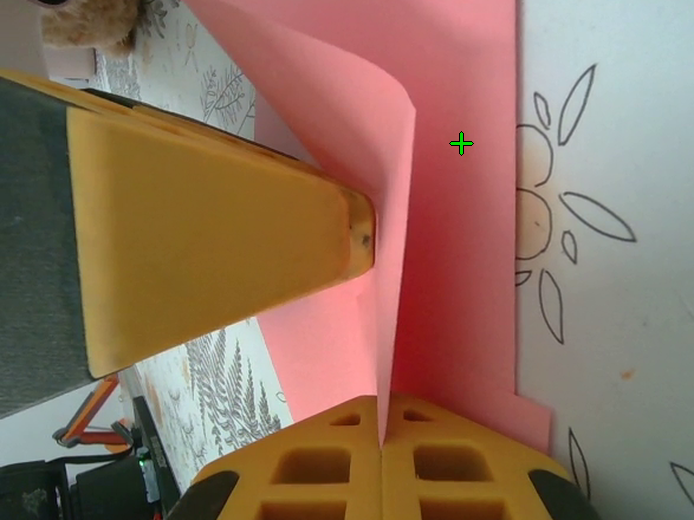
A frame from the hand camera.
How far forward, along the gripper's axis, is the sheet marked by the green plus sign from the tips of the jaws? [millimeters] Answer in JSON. {"result_mm": 6}
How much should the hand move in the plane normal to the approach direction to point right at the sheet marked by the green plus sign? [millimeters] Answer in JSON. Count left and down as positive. {"left_mm": -13, "down_mm": -54}
